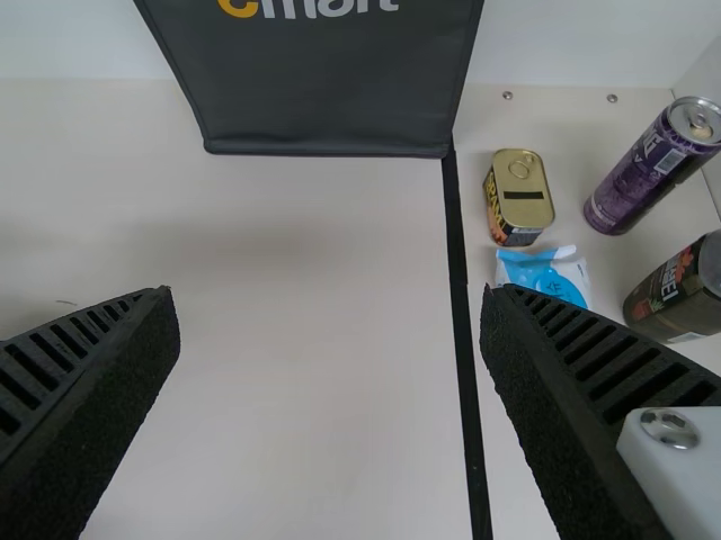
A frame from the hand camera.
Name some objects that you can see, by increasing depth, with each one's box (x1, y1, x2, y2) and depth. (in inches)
purple beverage can: [584, 97, 721, 235], 14.6 in
blue white packet: [496, 245, 591, 309], 16.6 in
black emart bag: [134, 0, 482, 158], 17.4 in
gold rectangular tin can: [483, 148, 554, 246], 18.0 in

